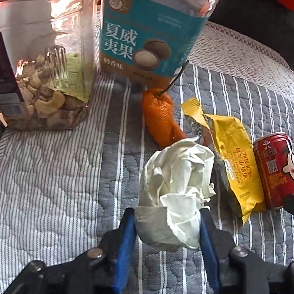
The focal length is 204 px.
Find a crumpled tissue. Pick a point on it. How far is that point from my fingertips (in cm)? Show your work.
Where the fingertips would meet: at (165, 216), depth ≈ 13.1 cm
Crumpled tissue: at (175, 187), depth ≈ 11.5 cm
Ahead = object depth - fingertip depth = 11.5 - 13.1 = -1.6 cm
Right of the fingertips ≈ 0.6 cm
Down from the fingertips ≈ -2.1 cm
Straight-line distance = √(ahead² + right² + down²) = √((-1.6)² + 0.6² + (-2.1)²) = 2.7 cm
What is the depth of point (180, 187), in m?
0.116
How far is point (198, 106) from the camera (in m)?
0.186
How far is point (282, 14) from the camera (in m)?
0.292
